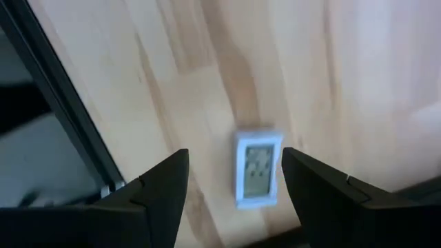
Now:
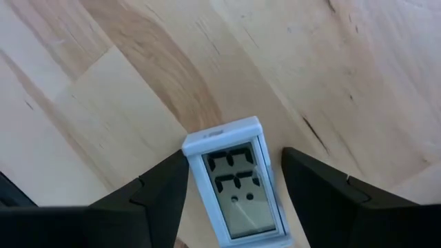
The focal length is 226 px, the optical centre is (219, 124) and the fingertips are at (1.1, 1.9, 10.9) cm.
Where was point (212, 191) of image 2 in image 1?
[243, 167]
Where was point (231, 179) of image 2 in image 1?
[254, 163]
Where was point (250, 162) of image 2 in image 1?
[267, 156]
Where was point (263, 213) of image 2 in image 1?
[264, 185]
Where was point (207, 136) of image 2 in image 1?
[253, 137]
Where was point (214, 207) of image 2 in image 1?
[241, 176]
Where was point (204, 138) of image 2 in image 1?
[251, 138]
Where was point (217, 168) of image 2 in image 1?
[249, 155]
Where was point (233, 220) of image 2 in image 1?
[247, 185]
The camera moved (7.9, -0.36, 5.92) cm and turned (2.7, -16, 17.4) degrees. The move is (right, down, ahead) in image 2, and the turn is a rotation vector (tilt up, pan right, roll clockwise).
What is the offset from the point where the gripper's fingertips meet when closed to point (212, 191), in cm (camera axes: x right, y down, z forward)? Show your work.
Match in image 1: (243, 167)
Lens distortion: small
With the camera's turn undone = (243, 167) rotated by (-2.7, 16, -17.4) degrees = (325, 162)
Parallax in x = 325 - 212 = 113 px
Pixels from centre = 325 - 219 = 106 px
Depth = (focal length * move right - pixels from centre * move ahead) / parallax = (226 * 7.9 - 106 * 5.92) / 113 = (1785.4 - 627.52) / 113 = 1157.88 / 113 = 10.2 cm
Right of the camera = (x - centre x) * depth / focal length = (212 - 219) * 10.2 / 226 = -0.3 cm
Down from the camera = (y - centre y) * depth / focal length = (191 - 124) * 10.2 / 226 = 3.0 cm
From the fingertips = (right, down, depth) - fingertips = (-0.3, 3.0, 10.2) - (1.1, 1.9, 10.9) = (-1.4, 1.1, -0.7) cm
Would the fingertips close on that exact spot? yes
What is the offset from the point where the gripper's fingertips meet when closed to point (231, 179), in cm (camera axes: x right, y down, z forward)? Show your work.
Match in image 1: (254, 163)
Lens distortion: small
With the camera's turn undone = (254, 163) rotated by (-2.7, 16, -17.4) degrees = (336, 154)
Parallax in x = 336 - 231 = 105 px
Pixels from centre = 336 - 219 = 117 px
Depth = (focal length * move right - pixels from centre * move ahead) / parallax = (226 * 7.9 - 117 * 5.92) / 105 = (1785.4 - 692.64) / 105 = 1092.76 / 105 = 10.4 cm
Right of the camera = (x - centre x) * depth / focal length = (231 - 219) * 10.4 / 226 = 0.6 cm
Down from the camera = (y - centre y) * depth / focal length = (179 - 124) * 10.4 / 226 = 2.5 cm
From the fingertips = (right, down, depth) - fingertips = (0.6, 2.5, 10.4) - (1.1, 1.9, 10.9) = (-0.5, 0.6, -0.5) cm
Would the fingertips close on that exact spot? yes
